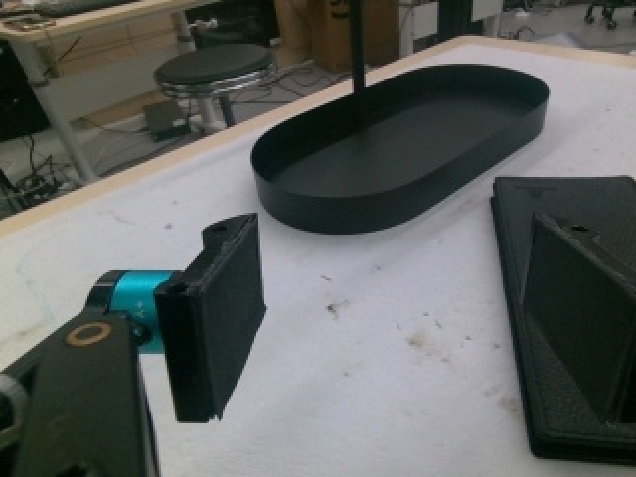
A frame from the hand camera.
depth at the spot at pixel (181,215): 0.344 m
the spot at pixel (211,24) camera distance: 1.874 m
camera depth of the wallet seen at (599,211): 0.251 m
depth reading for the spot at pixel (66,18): 1.210 m
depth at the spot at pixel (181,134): 2.116 m
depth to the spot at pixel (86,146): 2.161 m
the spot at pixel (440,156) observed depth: 0.362 m
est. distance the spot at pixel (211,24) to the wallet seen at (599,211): 1.953 m
